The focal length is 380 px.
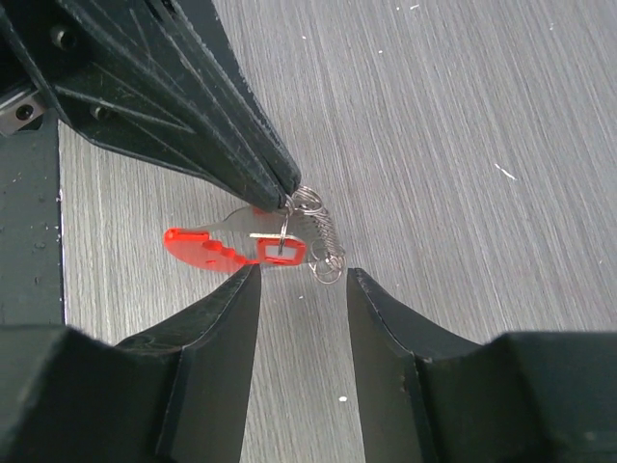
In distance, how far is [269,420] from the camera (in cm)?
26.8

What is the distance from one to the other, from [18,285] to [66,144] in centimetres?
11.4

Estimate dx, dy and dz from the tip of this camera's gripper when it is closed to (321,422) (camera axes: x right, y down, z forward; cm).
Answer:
(1.1, 12.0, 12.2)

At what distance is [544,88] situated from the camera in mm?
364

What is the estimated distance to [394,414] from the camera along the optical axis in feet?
0.226

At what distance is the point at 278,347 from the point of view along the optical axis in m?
0.281

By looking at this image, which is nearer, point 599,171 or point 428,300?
point 428,300

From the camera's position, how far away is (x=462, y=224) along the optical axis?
320mm

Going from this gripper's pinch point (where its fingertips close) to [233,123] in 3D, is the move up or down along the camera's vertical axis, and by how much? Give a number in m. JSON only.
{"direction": "up", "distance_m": 0.051}

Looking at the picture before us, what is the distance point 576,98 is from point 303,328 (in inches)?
13.52

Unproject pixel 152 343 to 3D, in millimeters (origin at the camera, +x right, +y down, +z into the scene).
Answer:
(-30, 22, 72)

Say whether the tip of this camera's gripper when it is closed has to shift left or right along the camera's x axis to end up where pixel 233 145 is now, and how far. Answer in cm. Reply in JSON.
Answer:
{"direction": "left", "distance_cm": 2.1}

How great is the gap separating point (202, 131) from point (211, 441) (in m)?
0.085

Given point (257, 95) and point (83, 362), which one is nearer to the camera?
point (83, 362)

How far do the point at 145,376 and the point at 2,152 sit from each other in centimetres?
33.9

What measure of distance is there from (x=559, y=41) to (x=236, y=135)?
41.3cm

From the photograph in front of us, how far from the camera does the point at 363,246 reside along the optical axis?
0.306 meters

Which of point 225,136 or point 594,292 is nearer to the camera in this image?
point 225,136

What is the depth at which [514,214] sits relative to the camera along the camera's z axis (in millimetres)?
327

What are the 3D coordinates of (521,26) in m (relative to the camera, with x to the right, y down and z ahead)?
(0.214, -0.207, 0.378)

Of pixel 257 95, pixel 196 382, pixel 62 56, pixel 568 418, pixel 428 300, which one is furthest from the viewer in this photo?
pixel 257 95

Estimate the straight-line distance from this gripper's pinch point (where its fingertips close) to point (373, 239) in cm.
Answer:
16.9

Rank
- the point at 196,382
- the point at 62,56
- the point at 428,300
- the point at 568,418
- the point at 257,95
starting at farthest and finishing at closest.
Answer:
1. the point at 257,95
2. the point at 428,300
3. the point at 62,56
4. the point at 196,382
5. the point at 568,418

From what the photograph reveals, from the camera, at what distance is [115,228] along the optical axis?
0.289 meters

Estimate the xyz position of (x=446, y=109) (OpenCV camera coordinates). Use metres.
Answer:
(0.126, -0.112, 0.346)

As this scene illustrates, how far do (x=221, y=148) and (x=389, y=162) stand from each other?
0.232m

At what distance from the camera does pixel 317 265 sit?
0.962ft
